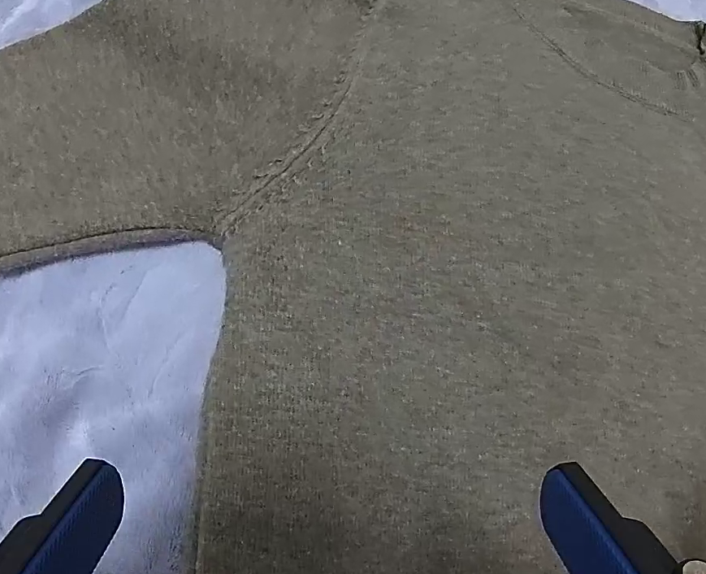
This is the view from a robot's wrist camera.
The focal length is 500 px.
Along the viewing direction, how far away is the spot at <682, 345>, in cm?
21.4 cm
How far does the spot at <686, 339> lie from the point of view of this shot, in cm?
21.5 cm
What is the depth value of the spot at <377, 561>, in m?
0.172 m
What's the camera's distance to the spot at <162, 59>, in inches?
8.6 in
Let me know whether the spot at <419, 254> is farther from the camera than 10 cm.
Yes
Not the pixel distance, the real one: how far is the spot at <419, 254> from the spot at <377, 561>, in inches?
5.0 in
